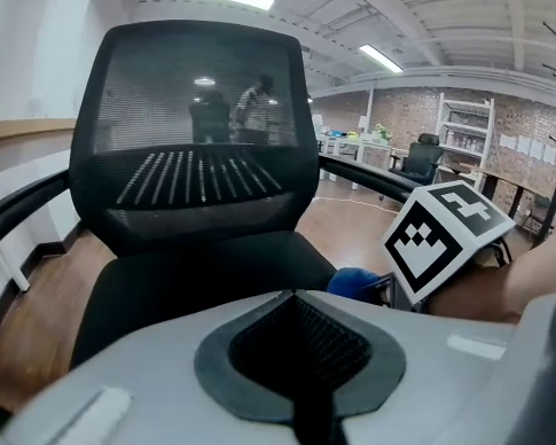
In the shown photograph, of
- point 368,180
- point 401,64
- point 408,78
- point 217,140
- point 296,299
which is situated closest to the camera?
point 296,299

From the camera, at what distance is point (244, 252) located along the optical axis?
0.38 meters

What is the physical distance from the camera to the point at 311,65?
3421 mm

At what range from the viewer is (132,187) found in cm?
25.5

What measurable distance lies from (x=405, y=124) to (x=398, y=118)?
259 millimetres

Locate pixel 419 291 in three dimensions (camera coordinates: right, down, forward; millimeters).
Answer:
(100, 52, 99)

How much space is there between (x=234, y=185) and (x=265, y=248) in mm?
158

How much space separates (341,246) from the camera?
1.22 meters

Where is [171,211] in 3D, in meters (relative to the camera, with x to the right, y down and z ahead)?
(-0.209, -0.019, 0.313)

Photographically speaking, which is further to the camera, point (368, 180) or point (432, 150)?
point (432, 150)

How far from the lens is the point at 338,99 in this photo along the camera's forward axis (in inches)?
179.50

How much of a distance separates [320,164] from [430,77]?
197.82 inches

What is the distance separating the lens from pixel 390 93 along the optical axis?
3.35 m

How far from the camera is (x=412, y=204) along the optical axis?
0.361 feet

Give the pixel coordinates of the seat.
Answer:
(196, 275)

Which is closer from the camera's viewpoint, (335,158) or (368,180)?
(368,180)

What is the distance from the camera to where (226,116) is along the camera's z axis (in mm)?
299

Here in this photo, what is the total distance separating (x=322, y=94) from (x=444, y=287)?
635.0 centimetres

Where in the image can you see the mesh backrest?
(196,137)
